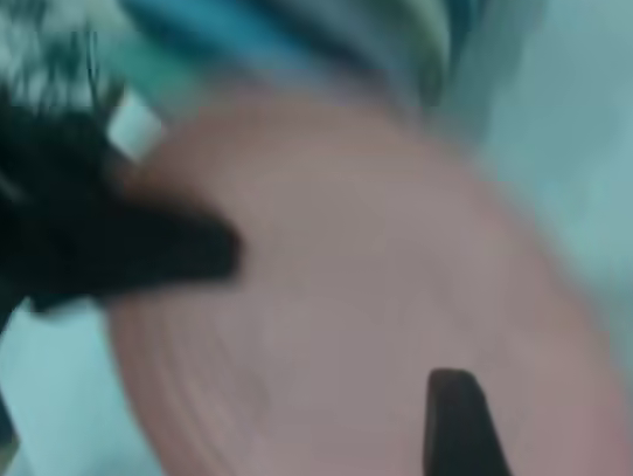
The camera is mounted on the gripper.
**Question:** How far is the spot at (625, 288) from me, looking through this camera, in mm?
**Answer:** roughly 337 mm

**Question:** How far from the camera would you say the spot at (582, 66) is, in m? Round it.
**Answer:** roughly 0.39 m

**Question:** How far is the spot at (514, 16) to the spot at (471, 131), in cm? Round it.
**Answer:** roughly 8 cm

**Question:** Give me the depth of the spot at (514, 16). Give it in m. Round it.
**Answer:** roughly 0.44 m

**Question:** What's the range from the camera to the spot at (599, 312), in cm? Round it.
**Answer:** roughly 34 cm

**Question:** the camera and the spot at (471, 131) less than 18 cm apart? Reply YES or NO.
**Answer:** NO

